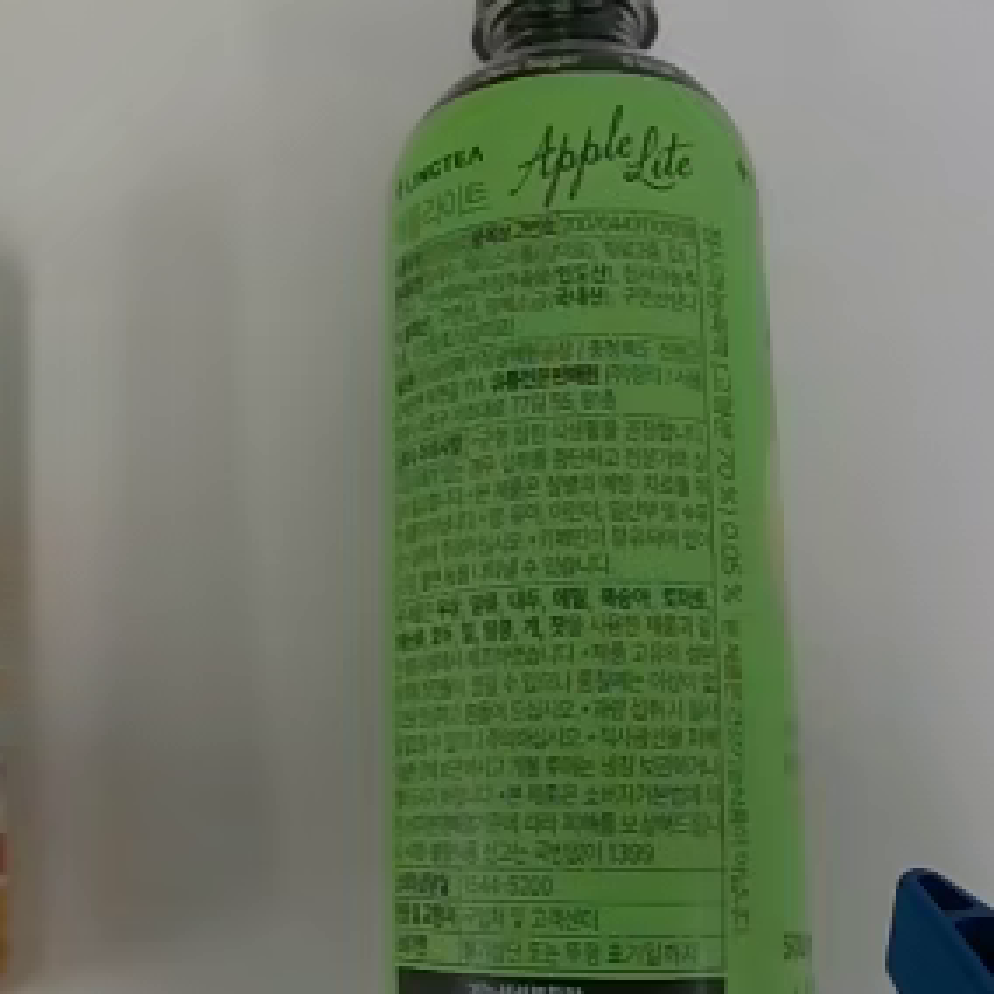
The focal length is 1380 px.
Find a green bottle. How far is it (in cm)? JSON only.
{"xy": [579, 582], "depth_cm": 19.0}
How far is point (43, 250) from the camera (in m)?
0.28
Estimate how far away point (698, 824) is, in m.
0.18
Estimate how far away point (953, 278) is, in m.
0.26
